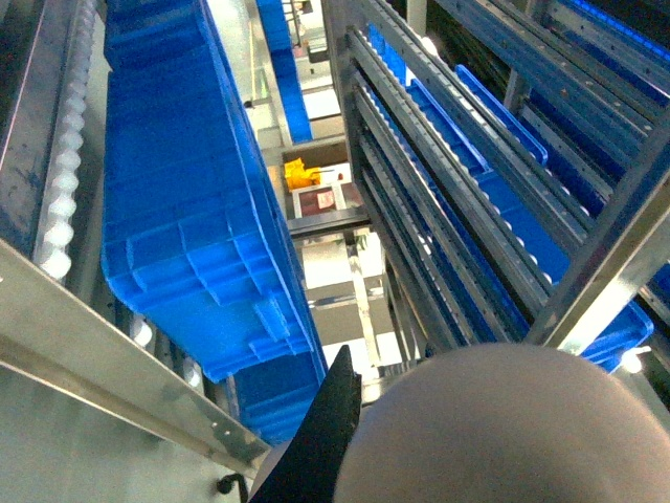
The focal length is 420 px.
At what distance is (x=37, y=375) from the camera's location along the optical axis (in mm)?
335

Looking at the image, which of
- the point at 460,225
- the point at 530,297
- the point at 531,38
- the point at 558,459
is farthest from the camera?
the point at 460,225

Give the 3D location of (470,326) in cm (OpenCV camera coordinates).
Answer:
(31.5, 16.4, 106.4)

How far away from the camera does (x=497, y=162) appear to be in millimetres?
652

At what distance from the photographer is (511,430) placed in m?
0.066

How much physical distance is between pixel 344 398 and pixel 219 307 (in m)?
0.448

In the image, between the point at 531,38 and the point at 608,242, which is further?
the point at 531,38

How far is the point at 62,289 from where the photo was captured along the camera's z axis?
30.5 centimetres

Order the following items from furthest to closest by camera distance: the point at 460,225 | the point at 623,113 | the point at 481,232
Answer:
the point at 460,225 > the point at 481,232 > the point at 623,113

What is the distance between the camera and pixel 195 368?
0.586m

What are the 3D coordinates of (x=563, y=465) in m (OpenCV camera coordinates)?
(0.032, 0.030, 0.062)

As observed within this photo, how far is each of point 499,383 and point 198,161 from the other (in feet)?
1.595

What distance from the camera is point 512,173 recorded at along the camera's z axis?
62.9 centimetres

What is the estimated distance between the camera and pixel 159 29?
0.689 meters

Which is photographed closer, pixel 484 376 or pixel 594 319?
pixel 484 376

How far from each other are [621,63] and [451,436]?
1.196 meters

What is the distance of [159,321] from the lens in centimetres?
49.7

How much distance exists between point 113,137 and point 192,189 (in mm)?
180

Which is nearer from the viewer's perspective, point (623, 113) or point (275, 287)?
point (623, 113)

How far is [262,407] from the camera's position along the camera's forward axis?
77.0cm

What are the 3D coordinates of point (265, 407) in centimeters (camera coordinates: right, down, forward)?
(-14.7, 26.7, 77.1)

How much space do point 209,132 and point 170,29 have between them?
0.300 meters
